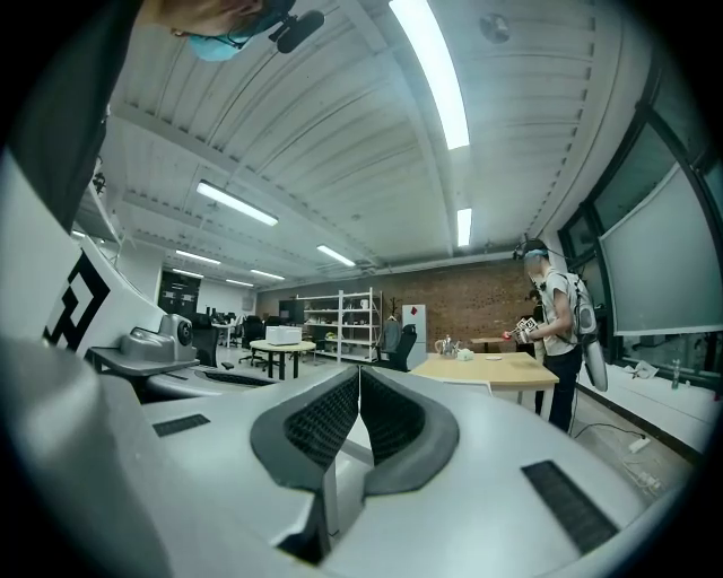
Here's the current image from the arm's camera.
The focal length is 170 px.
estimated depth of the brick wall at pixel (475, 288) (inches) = 140
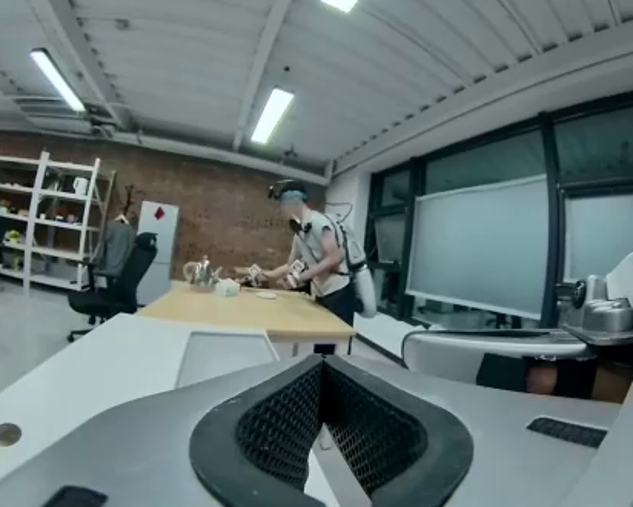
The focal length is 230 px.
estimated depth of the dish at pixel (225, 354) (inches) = 24
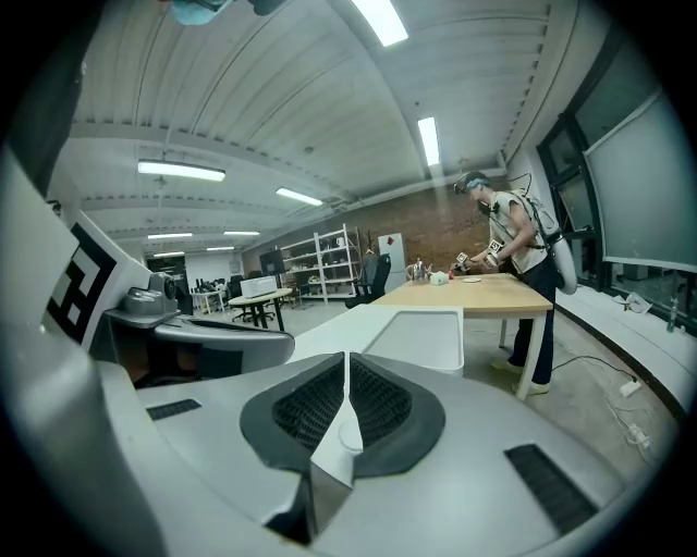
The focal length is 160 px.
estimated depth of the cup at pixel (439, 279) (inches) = 50
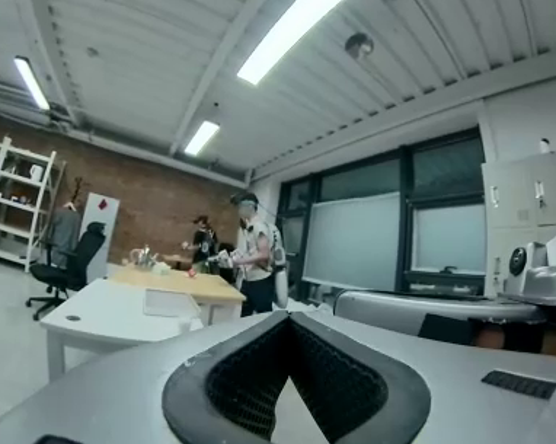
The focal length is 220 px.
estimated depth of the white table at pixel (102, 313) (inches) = 29
